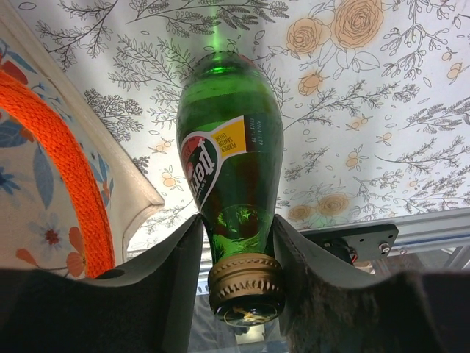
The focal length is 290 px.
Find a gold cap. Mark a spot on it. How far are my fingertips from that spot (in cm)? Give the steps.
Where the fingertips would meet: pixel (236, 215), depth ~ 14.9 cm
Gold cap: pixel (246, 283), depth ~ 10.0 cm
Ahead = object depth - fingertip depth = 10.0 - 14.9 = -4.9 cm
Right of the fingertips ~ 0.4 cm
Down from the fingertips ~ 1.8 cm
Distance = sqrt(ahead**2 + right**2 + down**2) = sqrt((-4.9)**2 + 0.4**2 + 1.8**2) = 5.2 cm
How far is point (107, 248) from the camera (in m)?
0.130
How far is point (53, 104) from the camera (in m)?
0.207
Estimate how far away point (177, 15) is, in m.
0.203
